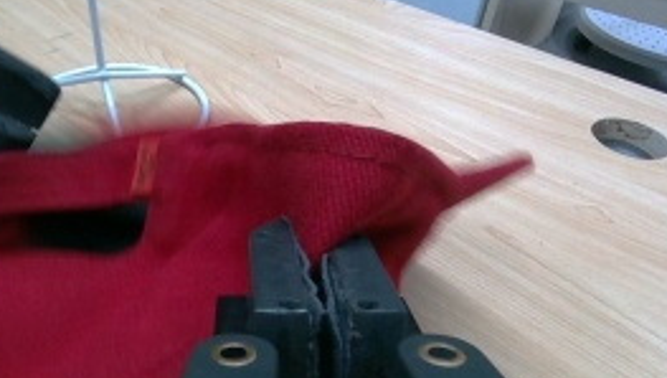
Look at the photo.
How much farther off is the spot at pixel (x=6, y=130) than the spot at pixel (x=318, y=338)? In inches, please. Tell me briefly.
Around 3.0 in deeper.

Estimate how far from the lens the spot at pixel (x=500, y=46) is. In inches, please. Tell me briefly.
Looks like 19.8 in.

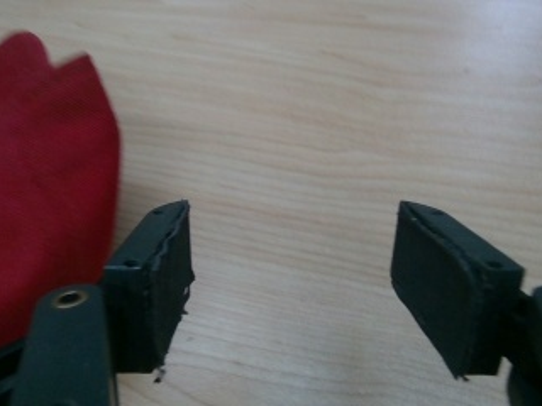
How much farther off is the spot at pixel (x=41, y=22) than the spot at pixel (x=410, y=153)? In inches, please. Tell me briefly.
Around 4.1 in deeper.

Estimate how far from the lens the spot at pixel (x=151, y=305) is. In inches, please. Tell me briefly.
Looks like 2.7 in.

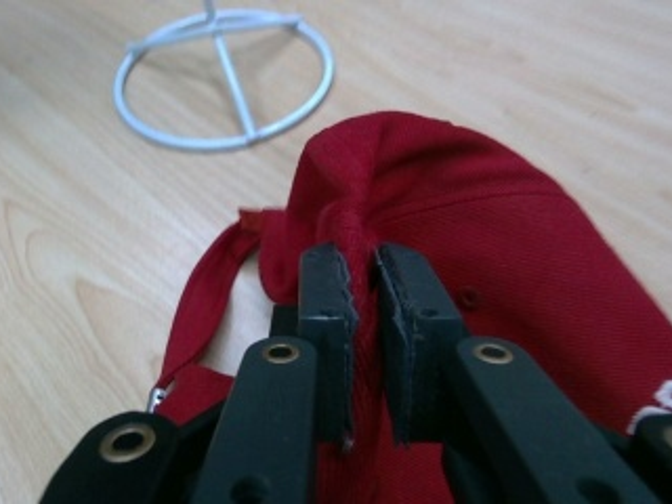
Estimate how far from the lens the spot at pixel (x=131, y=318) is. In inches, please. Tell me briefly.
Looks like 7.5 in.

